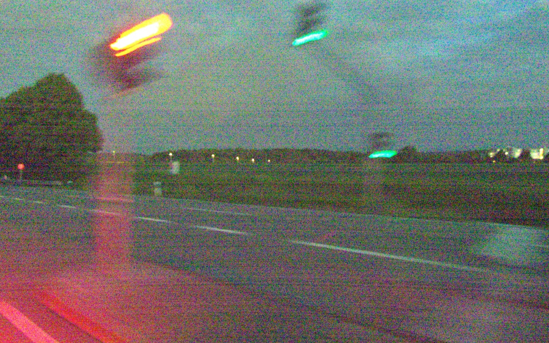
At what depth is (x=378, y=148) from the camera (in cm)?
1571

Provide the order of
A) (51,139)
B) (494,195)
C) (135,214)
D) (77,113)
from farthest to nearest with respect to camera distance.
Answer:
1. (77,113)
2. (51,139)
3. (494,195)
4. (135,214)

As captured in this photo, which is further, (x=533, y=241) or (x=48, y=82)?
(x=48, y=82)

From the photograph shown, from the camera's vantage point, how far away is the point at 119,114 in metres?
4.21

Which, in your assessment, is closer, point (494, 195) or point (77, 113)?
point (494, 195)

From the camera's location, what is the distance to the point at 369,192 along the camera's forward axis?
52.1 feet

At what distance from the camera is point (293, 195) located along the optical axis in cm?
2090

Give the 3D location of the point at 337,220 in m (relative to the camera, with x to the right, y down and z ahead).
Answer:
(2.08, 1.58, 12.15)

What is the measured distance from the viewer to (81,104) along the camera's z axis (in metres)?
45.6

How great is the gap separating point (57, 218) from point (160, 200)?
31.7 ft

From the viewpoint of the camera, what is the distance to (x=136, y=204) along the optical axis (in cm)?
1598

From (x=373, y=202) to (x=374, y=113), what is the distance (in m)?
3.75

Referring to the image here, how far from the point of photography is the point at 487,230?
10414mm

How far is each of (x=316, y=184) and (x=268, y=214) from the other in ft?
29.9

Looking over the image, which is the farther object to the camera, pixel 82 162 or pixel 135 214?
pixel 82 162

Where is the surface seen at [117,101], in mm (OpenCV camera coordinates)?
(-1895, -826, 4179)

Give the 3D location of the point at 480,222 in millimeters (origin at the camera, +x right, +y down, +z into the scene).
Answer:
(7277, 1749, 13311)

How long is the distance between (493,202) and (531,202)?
49.5 inches

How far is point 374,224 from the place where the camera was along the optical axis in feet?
37.4

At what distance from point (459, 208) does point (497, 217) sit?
136 centimetres

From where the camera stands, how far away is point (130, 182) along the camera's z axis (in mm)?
33306

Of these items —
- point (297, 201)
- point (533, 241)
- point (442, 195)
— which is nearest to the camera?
point (533, 241)

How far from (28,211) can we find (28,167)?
46418mm
